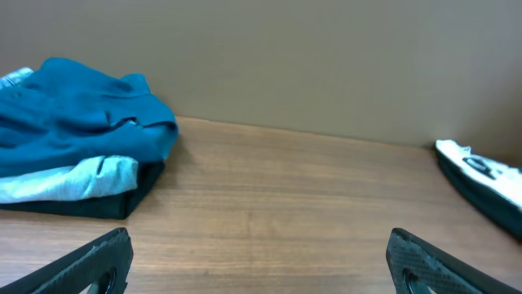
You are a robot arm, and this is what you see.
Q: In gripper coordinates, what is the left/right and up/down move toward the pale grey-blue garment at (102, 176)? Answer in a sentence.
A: It's 18.8 cm to the left and 9.6 cm down in the gripper's frame.
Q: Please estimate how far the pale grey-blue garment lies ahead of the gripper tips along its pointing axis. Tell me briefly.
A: Approx. 19.3 cm.
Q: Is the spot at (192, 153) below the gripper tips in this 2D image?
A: No.
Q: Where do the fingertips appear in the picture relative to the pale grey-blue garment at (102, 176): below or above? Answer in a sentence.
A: The fingertips appear below the pale grey-blue garment at (102, 176) in the picture.
